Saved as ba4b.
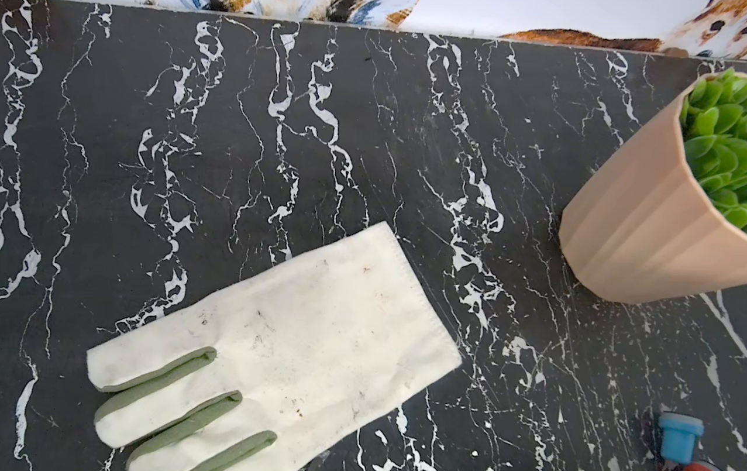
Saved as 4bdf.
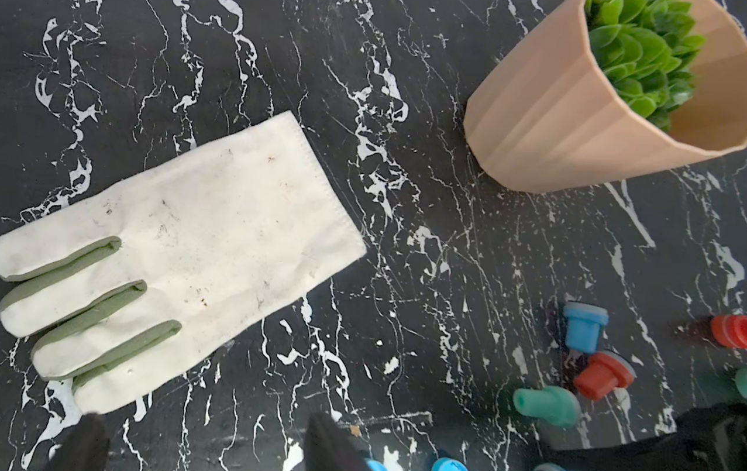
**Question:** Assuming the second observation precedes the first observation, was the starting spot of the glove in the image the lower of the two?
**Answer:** no

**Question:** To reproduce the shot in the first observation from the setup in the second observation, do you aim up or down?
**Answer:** up

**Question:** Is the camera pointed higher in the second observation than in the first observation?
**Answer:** no

